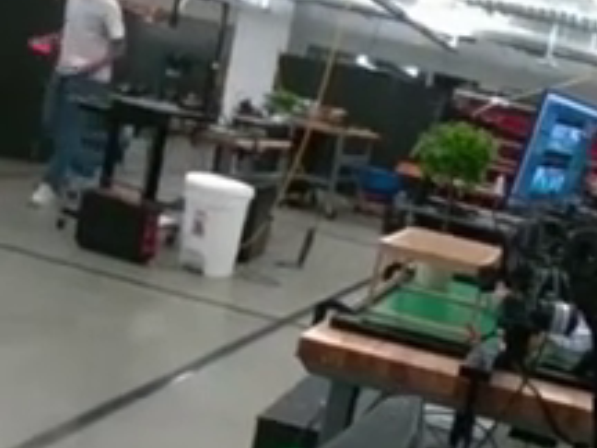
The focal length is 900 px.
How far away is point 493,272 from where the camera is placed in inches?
77.14

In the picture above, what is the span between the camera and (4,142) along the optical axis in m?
6.307

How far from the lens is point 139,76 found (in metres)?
5.960

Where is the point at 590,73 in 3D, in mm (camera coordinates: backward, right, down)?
(-5135, 1720, -897)

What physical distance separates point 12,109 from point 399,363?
5.121 meters

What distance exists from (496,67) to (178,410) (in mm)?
3015

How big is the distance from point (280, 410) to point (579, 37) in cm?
367.4

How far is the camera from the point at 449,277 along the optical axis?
2.113 m

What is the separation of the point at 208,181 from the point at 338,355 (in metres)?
3.815

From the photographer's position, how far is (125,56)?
19.650 ft

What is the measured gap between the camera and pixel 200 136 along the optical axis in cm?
581.2

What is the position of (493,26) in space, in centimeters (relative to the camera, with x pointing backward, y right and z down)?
(-529.0, 116.5, -117.6)

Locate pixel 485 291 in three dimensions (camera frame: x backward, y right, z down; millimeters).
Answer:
(-2041, 434, 157)

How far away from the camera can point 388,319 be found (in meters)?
1.924

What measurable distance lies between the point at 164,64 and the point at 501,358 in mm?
4531

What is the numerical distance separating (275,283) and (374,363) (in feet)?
12.704

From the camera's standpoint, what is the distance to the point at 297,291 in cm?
545.3

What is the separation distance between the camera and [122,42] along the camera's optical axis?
592.3cm
